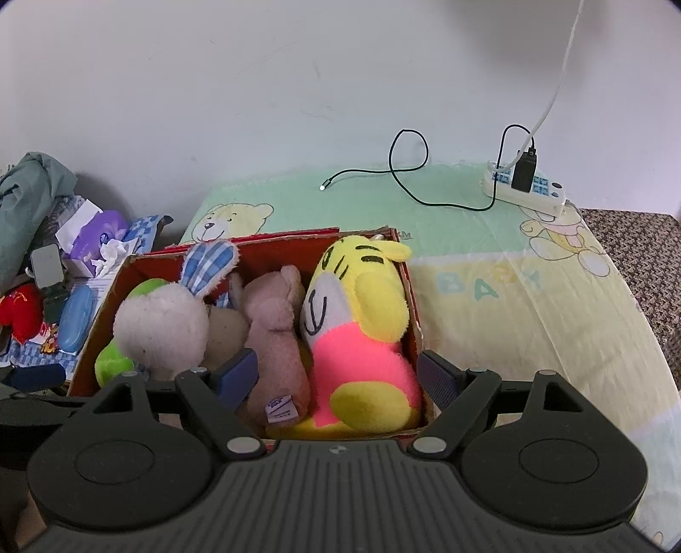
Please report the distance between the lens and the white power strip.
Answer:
Approx. 48.2cm.
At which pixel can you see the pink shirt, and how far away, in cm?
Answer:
x=355, y=361, 20.2cm
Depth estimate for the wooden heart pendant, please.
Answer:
I don't see the wooden heart pendant anywhere in the frame.
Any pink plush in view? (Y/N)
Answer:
Y.
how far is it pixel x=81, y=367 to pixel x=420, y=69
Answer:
Approx. 67.5cm.
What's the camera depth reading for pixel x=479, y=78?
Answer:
Approx. 49.6cm.
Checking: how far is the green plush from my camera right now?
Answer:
Approx. 21.7cm.
